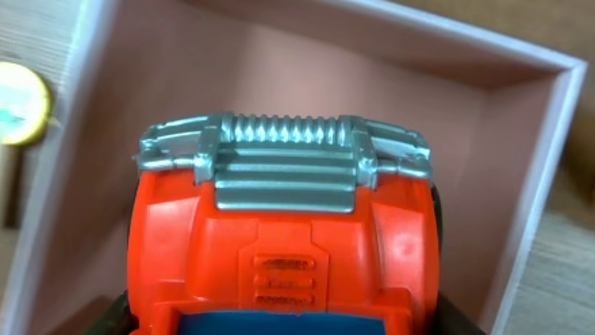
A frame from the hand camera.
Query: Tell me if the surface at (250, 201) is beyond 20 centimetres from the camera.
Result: no
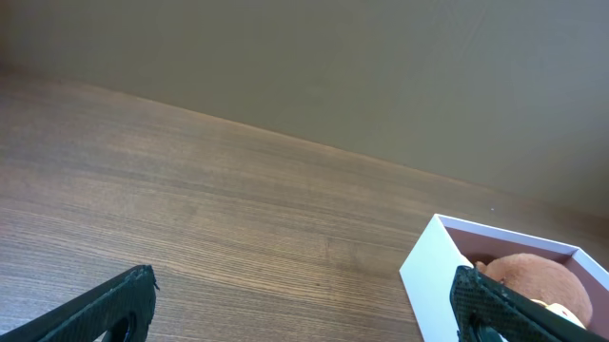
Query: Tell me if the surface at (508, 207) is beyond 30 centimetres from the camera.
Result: yes
